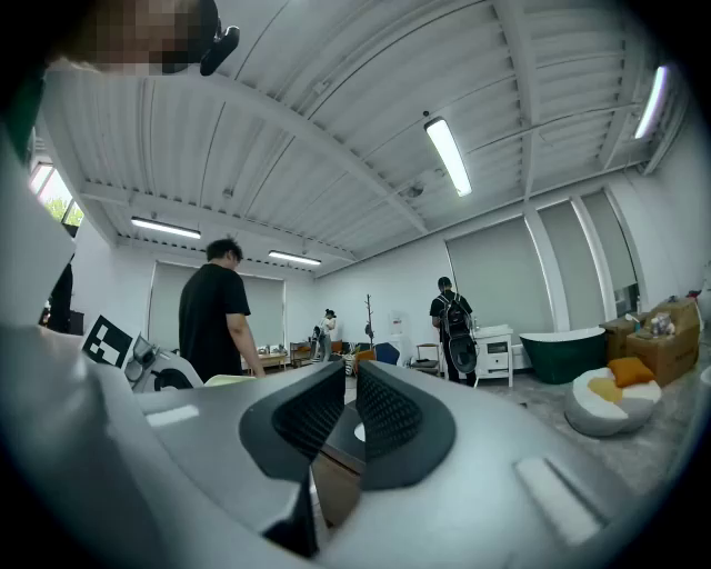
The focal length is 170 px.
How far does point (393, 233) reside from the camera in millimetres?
3688

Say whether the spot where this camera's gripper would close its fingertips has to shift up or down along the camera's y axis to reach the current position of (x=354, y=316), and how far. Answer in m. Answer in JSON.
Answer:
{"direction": "down", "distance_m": 1.009}

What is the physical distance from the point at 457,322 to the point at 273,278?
498.5 centimetres

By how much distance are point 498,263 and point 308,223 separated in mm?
3692

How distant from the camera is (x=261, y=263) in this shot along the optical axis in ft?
16.02

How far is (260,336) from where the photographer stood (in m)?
4.58

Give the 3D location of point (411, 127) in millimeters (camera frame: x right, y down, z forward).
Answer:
(676, -1608, 1372)

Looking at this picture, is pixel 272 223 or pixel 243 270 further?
pixel 243 270

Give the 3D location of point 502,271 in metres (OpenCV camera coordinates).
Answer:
(2.851, -0.111, 2.458)

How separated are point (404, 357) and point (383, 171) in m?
3.44

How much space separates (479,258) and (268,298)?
5634mm

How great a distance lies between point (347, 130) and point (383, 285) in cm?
329.5

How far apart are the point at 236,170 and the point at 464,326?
348.1 cm

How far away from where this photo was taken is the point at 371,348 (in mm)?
3637

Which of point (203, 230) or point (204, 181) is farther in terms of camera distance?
point (203, 230)

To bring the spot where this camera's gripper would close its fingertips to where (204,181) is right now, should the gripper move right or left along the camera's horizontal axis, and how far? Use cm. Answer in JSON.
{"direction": "left", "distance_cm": 195.8}

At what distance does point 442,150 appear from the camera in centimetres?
130.3

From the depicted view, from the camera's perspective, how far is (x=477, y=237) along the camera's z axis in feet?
9.36

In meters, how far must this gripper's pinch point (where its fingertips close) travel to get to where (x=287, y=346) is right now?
5.62

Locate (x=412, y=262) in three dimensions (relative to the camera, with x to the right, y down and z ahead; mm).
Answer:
(1468, -341, 3675)

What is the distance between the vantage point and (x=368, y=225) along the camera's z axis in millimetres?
3264

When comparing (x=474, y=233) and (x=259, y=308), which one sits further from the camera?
(x=259, y=308)

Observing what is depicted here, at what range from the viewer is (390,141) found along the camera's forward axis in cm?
156.5

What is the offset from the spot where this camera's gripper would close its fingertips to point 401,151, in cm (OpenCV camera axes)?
(65.0, -157.3, 159.0)

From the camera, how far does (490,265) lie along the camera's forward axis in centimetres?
263.1

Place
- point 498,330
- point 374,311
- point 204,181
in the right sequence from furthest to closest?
point 374,311
point 498,330
point 204,181

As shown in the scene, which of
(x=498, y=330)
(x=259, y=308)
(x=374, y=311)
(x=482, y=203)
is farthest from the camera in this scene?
(x=259, y=308)
